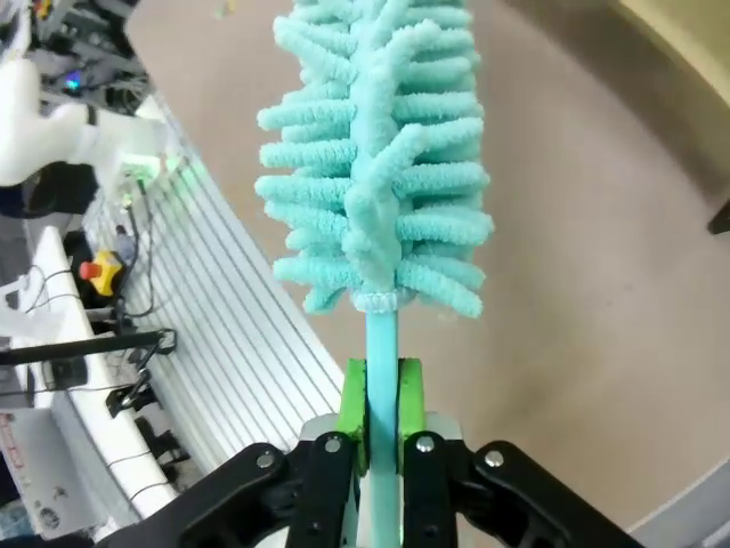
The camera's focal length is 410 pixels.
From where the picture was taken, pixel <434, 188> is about 10 cm away.
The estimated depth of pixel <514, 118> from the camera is 36 cm.
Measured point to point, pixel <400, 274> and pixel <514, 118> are 33 cm apart.
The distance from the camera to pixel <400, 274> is 11 cm.
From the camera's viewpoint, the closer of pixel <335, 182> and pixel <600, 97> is pixel <335, 182>.
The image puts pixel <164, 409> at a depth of 79 cm.
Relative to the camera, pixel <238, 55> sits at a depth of 51 cm.
